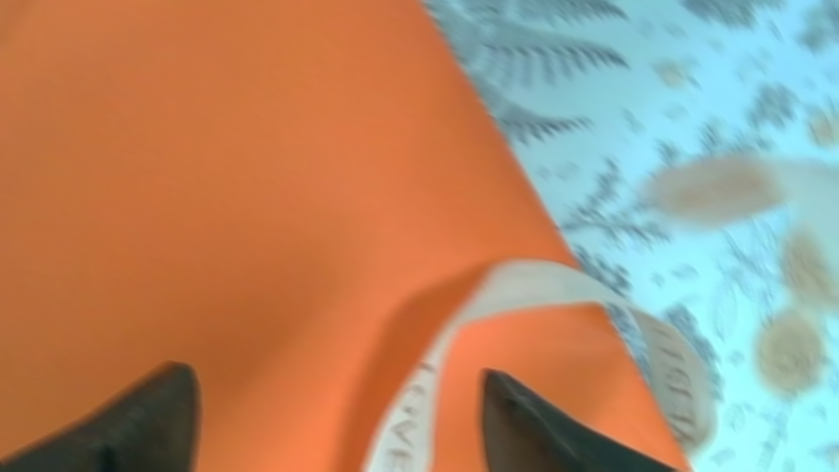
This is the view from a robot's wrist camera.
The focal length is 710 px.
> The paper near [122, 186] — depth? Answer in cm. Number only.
21.0
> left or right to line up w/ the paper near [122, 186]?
left
